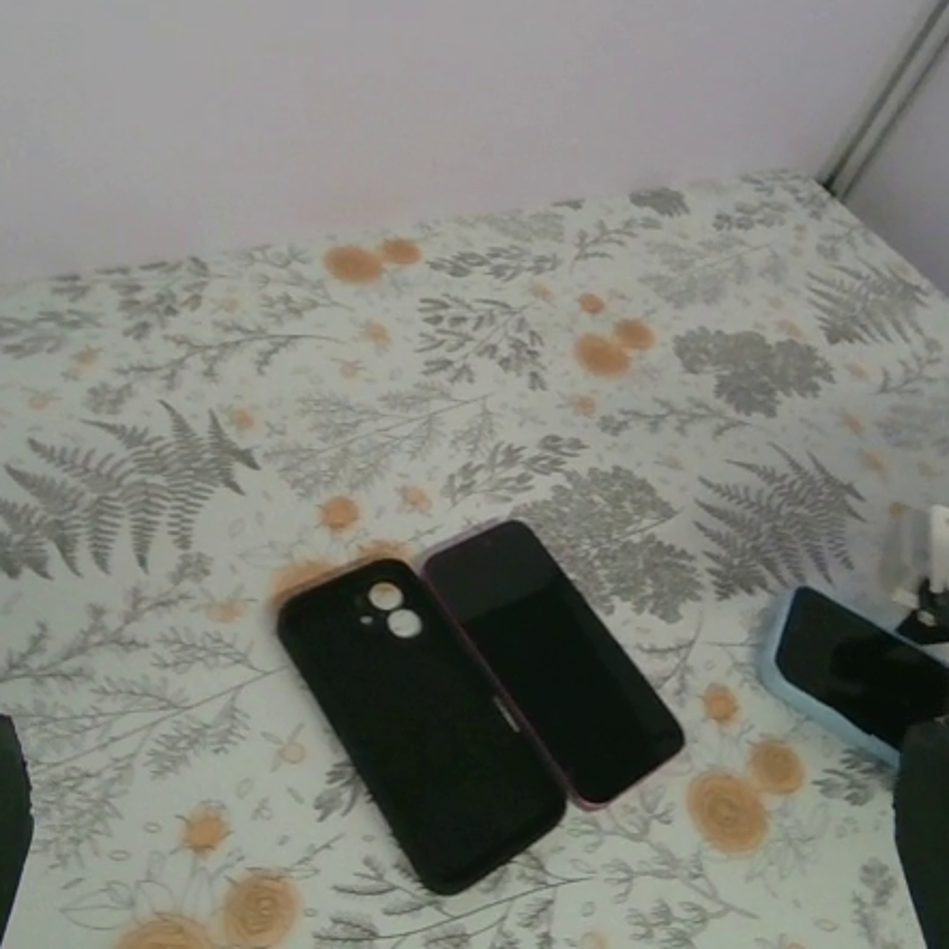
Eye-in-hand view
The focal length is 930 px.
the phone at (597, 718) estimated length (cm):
14
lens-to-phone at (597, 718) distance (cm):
44
